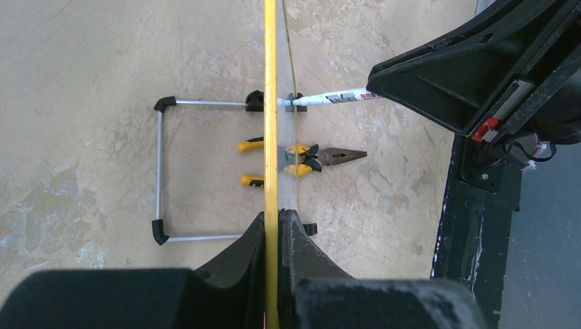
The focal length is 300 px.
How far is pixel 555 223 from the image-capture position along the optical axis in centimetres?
44.2

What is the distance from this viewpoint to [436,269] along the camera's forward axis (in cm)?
38.2

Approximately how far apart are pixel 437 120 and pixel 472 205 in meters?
0.26

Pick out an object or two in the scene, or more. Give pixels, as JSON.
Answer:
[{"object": "thin wire stand", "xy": [159, 172]}]

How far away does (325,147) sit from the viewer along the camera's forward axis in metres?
0.37

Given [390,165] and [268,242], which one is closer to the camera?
[268,242]

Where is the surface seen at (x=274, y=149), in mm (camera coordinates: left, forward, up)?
(9, 126, 8)

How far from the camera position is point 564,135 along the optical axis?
0.732ft

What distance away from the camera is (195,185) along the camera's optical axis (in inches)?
12.68

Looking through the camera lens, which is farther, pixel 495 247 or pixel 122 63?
pixel 495 247

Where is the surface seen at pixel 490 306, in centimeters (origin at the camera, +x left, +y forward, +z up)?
(-26.1, 38.9, -18.6)

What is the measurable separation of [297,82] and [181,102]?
0.466ft

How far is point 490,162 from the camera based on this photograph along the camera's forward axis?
42.0 cm

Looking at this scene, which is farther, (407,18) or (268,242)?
(407,18)

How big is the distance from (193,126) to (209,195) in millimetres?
80

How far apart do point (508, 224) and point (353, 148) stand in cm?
25.8

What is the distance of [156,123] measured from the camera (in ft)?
1.06

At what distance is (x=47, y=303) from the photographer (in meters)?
0.03
